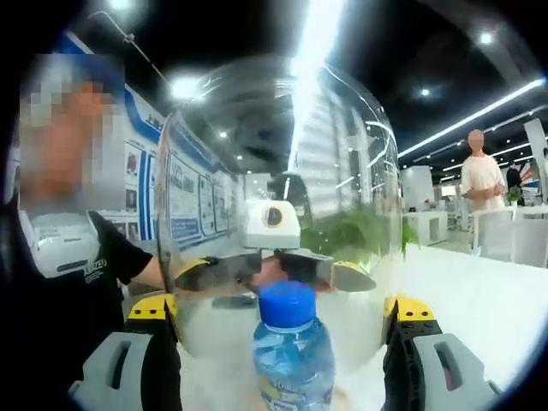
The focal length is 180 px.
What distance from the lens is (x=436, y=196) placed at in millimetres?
3929

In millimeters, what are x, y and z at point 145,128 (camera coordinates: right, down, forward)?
(-1603, -973, 1505)

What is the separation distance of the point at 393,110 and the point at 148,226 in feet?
13.14

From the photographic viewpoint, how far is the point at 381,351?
0.21m

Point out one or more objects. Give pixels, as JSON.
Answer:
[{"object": "black shirt", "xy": [81, 274]}, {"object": "green plant", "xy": [355, 231]}]

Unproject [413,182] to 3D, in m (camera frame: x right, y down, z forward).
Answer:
(3.934, -0.838, 4.329)

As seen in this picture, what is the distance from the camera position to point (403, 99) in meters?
2.01

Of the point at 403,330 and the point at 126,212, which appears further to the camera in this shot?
the point at 126,212

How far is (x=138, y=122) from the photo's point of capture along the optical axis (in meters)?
1.36

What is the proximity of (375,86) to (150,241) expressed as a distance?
3.42m

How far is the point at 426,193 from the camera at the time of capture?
4086 mm

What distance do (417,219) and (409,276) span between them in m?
3.91

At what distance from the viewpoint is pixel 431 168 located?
388.1 centimetres

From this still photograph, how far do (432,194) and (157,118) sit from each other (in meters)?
6.57

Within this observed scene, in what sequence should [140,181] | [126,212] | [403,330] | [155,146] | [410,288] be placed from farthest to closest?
[155,146], [140,181], [126,212], [410,288], [403,330]

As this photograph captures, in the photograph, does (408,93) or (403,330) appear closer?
(403,330)

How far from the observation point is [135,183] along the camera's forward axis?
1420 millimetres

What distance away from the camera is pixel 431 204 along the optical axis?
4.02 metres
